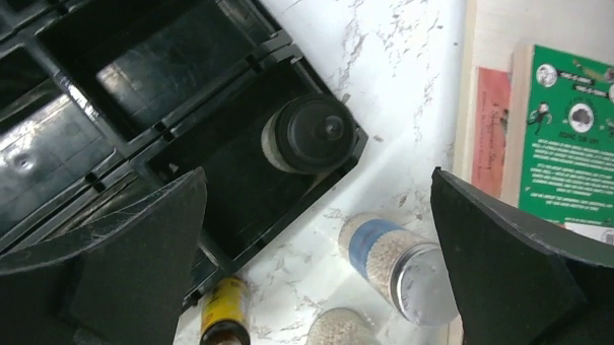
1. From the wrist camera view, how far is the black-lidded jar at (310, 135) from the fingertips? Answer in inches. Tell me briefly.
The Euclidean distance from the gripper fingertips to the black-lidded jar at (310, 135) is 6.0 in.
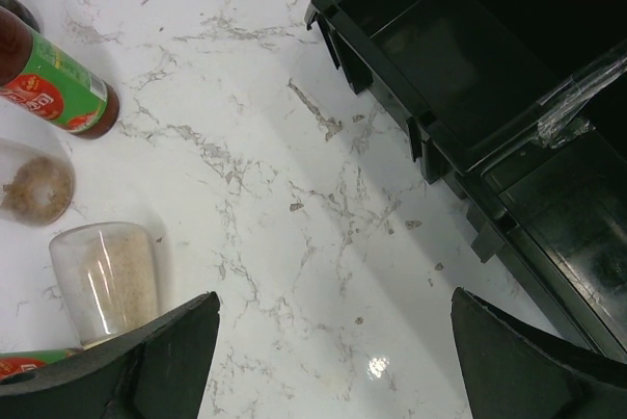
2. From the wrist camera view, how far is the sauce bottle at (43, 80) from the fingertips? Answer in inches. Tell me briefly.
The Euclidean distance from the gripper fingertips to the sauce bottle at (43, 80) is 11.0 in.
